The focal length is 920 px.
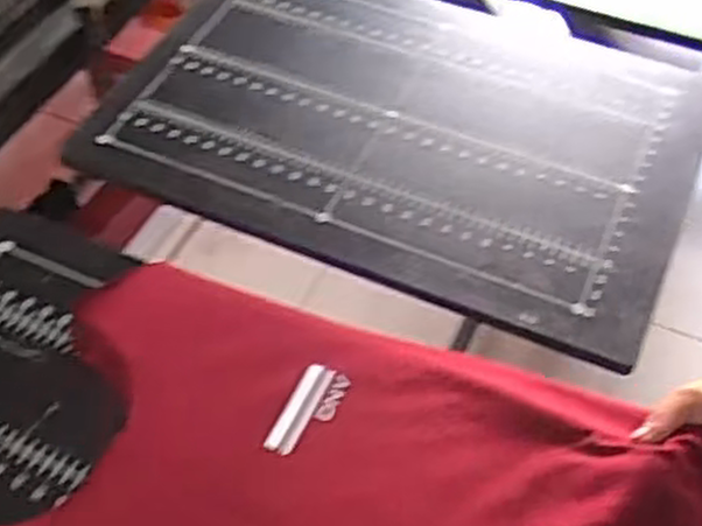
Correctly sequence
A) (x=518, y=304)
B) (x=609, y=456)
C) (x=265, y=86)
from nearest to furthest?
(x=609, y=456) → (x=518, y=304) → (x=265, y=86)

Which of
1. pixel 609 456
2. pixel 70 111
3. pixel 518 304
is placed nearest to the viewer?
pixel 609 456

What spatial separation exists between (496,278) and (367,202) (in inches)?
5.87

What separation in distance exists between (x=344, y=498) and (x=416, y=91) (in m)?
0.48

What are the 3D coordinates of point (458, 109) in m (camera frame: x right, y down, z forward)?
(0.116, -0.165, 0.991)

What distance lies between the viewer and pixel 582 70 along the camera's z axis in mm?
1035

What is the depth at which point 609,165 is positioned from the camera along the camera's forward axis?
3.109 feet

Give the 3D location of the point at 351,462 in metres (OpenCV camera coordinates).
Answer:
(0.000, 0.156, 0.725)

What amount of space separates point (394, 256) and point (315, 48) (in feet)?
1.06

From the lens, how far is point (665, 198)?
0.91 metres

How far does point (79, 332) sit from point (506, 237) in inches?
15.70

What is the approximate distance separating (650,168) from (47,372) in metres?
0.61

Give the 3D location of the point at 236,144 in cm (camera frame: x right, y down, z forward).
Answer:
(-12.0, -12.4, 96.3)

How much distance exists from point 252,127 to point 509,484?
476mm

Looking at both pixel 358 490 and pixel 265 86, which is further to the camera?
pixel 265 86

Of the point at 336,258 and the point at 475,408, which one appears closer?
the point at 475,408

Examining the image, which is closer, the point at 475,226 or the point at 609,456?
the point at 609,456

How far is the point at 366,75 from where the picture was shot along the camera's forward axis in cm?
101.8

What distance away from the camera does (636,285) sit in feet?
2.76

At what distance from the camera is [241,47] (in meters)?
1.08

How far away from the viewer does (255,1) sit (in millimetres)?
1132

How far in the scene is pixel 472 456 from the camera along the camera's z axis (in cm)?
72.3

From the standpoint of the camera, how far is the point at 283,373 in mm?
776
